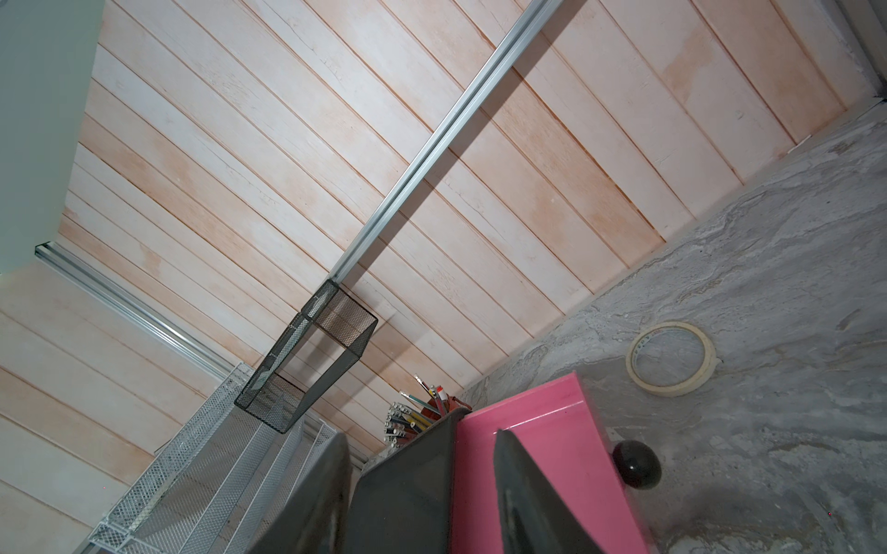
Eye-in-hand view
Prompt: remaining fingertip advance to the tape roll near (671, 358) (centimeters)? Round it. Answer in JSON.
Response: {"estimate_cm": 24}

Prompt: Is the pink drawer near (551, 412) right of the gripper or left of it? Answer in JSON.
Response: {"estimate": "right"}

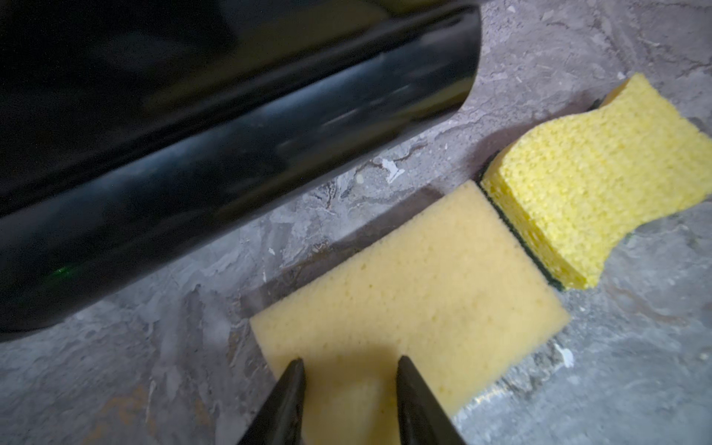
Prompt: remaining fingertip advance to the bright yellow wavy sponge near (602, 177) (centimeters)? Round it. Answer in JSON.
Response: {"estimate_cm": 6}

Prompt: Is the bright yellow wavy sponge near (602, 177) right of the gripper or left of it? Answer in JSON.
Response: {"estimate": "right"}

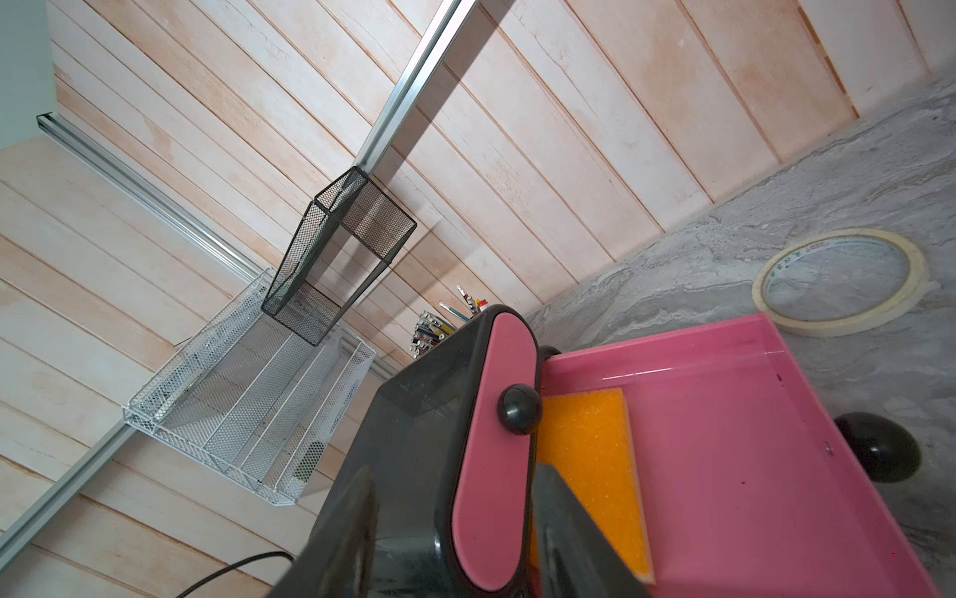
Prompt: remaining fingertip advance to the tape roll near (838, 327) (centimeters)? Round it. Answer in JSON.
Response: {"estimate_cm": 14}

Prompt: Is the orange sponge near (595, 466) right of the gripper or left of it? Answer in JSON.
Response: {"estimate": "right"}

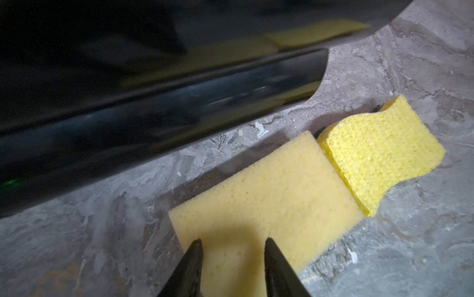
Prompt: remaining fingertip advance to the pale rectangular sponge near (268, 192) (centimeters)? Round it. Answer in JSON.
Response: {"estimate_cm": 2}

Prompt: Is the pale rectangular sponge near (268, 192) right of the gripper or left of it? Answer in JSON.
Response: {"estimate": "right"}

